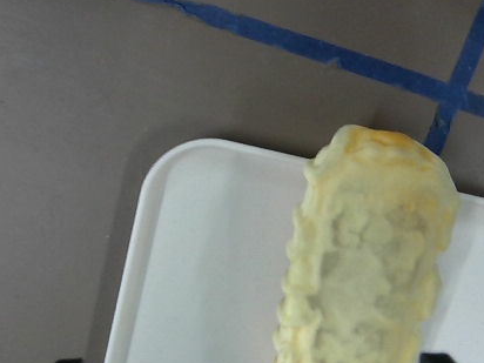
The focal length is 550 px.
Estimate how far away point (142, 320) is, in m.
0.291
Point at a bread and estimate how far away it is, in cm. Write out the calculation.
Location: (376, 213)
Edges: (288, 269), (433, 303)
Size in pixels = sqrt((433 - 288)**2 + (303 - 269)**2) = 149 px
Actual size ~ 6.6 cm
Depth = focal length * actual size / size in pixels = 550 * 6.6 / 149 = 24.4 cm
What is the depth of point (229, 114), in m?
0.273
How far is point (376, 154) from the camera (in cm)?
23.0
